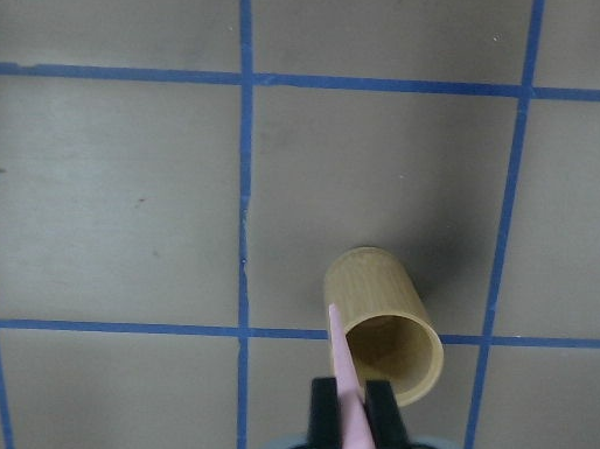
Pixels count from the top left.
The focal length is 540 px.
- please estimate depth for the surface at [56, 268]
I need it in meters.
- I'd say 0.511 meters.
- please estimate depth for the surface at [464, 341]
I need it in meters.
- I'd say 0.529 meters.
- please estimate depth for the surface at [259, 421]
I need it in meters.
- I'd say 0.561 meters.
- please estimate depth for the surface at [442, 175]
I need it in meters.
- I'd say 0.479 meters.
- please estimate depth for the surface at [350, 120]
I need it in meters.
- I'd say 0.465 meters.
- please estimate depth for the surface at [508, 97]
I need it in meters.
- I'd say 0.458 meters.
